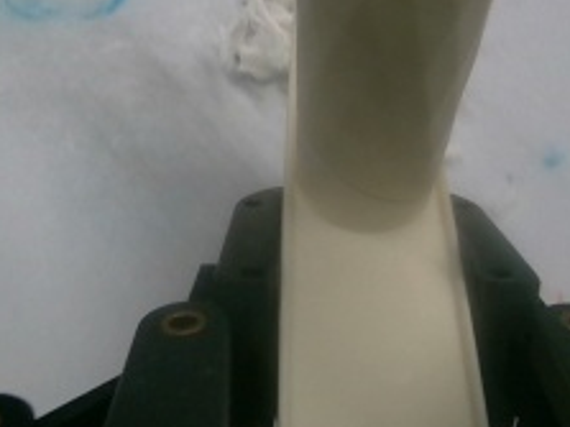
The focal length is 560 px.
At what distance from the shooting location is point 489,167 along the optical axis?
20.8cm

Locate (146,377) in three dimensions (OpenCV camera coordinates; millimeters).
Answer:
(-15, 18, 63)

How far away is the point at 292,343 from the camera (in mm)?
79

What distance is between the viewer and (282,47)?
0.223 m

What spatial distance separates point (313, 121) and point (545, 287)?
0.132 metres

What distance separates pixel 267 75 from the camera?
216mm

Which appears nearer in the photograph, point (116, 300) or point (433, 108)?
point (433, 108)

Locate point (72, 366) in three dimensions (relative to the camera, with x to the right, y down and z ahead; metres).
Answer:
(-0.059, 0.043, 0.158)

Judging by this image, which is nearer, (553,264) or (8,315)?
(8,315)

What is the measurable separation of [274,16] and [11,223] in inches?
5.12

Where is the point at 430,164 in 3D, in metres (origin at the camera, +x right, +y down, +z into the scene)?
(0.024, -0.008, 0.092)

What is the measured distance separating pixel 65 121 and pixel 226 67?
0.063 m

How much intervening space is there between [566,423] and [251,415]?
0.040m

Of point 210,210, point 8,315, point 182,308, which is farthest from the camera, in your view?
point 210,210

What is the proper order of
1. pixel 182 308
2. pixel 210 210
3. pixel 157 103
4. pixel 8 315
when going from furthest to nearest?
pixel 157 103 > pixel 210 210 > pixel 8 315 > pixel 182 308

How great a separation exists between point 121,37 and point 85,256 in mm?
95

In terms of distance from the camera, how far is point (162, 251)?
177 mm

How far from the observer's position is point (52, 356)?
0.159 meters

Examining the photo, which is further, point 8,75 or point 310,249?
point 8,75

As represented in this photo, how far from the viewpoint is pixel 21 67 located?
0.209 meters

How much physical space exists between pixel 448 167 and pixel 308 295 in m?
0.138

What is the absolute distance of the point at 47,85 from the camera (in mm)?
206

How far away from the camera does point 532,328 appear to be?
7.2cm
